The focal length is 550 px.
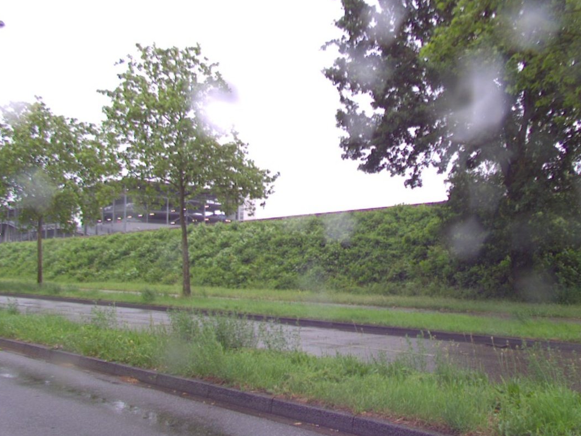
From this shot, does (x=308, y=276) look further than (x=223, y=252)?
No

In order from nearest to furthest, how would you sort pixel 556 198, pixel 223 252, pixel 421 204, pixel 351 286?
pixel 556 198
pixel 351 286
pixel 421 204
pixel 223 252

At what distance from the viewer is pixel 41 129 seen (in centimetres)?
3223

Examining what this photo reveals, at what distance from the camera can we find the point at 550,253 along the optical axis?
25995 mm

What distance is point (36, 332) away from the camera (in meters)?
9.98

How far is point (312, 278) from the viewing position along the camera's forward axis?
33865mm

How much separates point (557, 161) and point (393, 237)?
51.0 ft

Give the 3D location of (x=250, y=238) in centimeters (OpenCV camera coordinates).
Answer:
(-310, 165, 4405)

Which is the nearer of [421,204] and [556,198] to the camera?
[556,198]

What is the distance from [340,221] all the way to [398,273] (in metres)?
10.1

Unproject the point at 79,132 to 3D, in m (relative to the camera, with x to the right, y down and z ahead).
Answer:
(-13.35, -5.23, 36.02)

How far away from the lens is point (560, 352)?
35.2 ft

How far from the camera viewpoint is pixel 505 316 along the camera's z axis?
59.4 feet

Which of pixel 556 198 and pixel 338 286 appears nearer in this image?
pixel 556 198

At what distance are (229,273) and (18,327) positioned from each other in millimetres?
30223

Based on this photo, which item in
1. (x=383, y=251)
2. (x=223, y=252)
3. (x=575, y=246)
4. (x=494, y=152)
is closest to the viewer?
(x=494, y=152)

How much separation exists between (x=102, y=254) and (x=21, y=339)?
173 feet

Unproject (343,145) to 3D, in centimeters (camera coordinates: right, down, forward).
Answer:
(239, -309, 2445)

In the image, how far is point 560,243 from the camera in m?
22.2

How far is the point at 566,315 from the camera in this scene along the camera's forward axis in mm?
17307

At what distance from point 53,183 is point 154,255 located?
1841 centimetres

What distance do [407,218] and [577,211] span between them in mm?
16702

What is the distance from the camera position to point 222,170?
73.1ft
